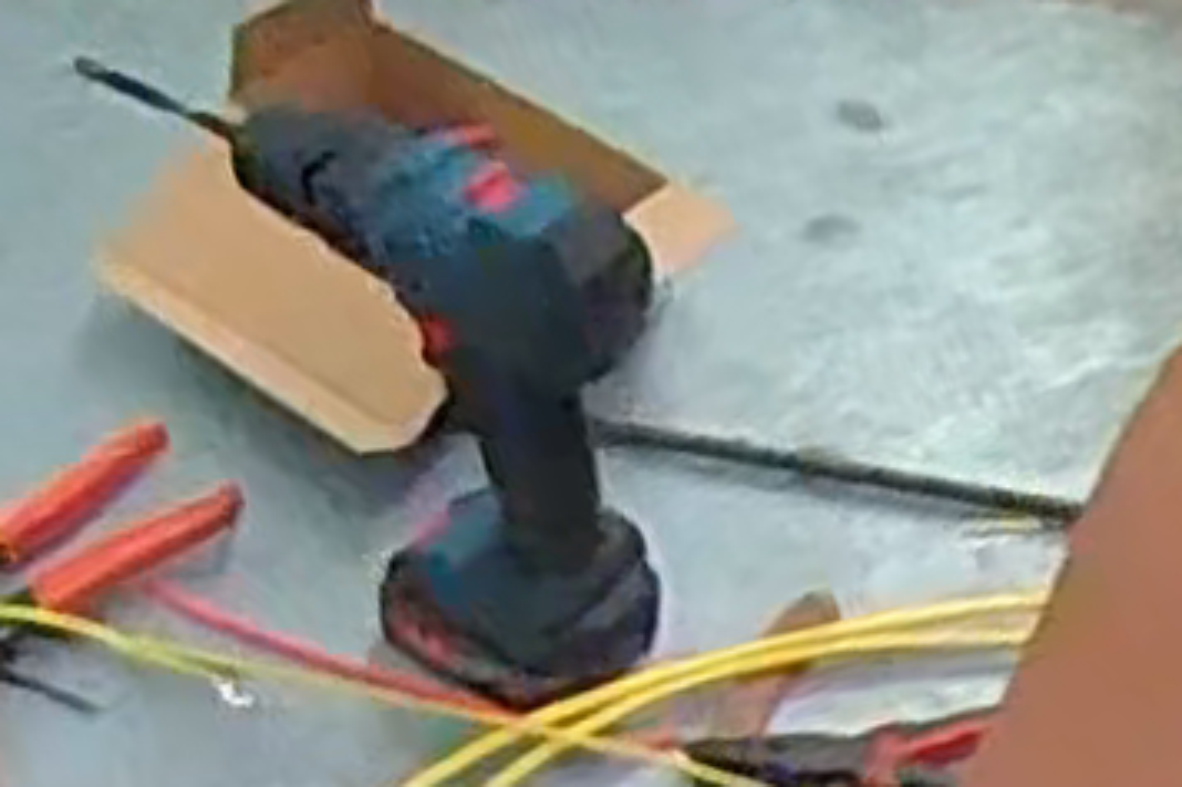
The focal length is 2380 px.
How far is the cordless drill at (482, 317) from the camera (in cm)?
82.9
